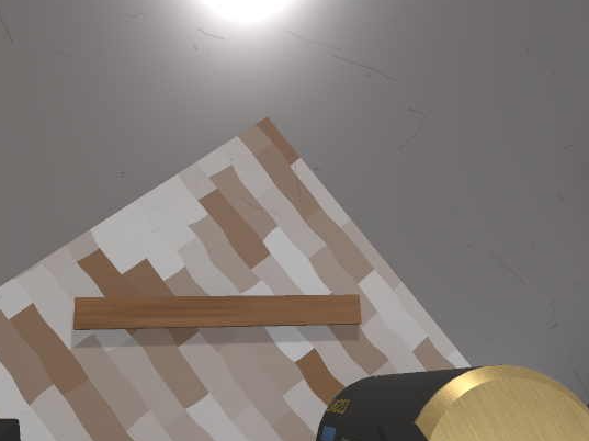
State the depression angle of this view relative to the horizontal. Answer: around 67 degrees
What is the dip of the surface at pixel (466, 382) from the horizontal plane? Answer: around 45 degrees
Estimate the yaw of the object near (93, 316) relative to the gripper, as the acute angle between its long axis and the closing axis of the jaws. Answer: around 3 degrees
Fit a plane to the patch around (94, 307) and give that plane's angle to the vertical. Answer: around 90 degrees
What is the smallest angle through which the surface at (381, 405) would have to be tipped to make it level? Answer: around 90 degrees
